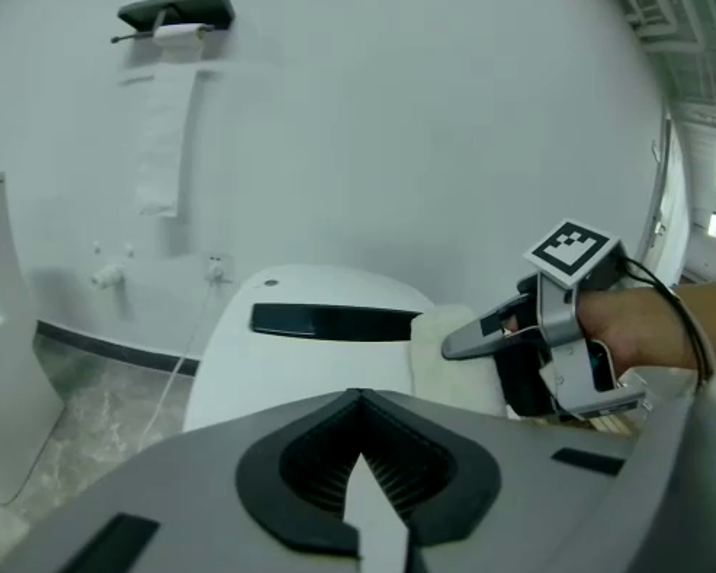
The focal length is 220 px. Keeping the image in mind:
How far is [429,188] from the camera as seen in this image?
52.7cm

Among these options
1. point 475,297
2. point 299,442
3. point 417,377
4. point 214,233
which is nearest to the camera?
point 299,442

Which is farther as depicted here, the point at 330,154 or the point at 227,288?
the point at 227,288

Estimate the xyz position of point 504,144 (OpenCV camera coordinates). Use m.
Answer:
(0.424, -0.410, 0.499)

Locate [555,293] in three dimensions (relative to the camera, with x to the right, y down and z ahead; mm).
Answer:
(148, 5, 132)

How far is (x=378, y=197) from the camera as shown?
517 mm

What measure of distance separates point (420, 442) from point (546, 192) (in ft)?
2.96

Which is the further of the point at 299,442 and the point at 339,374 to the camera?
the point at 339,374

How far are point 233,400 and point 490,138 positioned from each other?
0.78 m

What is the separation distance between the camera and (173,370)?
635mm

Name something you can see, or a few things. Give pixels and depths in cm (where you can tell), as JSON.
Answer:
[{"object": "cloth", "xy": [449, 373], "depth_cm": 20.6}, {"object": "paper holder", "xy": [176, 16]}, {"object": "lid", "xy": [281, 351], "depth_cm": 24.5}]

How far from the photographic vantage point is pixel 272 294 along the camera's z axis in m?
0.30

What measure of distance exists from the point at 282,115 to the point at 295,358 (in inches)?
19.61

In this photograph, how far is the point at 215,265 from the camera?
515 millimetres

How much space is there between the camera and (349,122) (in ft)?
1.42

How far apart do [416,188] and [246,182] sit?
0.41 m

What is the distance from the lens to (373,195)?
0.51 meters

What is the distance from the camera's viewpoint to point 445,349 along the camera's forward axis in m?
0.22
